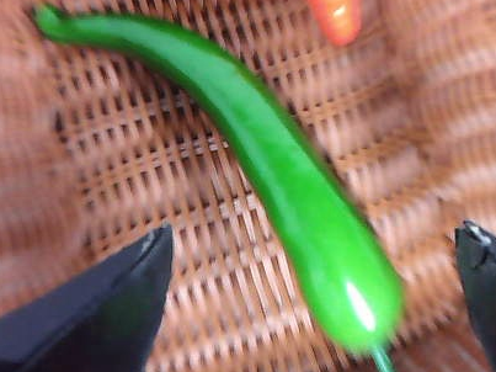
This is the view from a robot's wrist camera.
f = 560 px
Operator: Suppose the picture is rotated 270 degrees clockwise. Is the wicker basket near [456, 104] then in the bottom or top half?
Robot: top
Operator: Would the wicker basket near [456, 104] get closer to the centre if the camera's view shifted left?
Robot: no
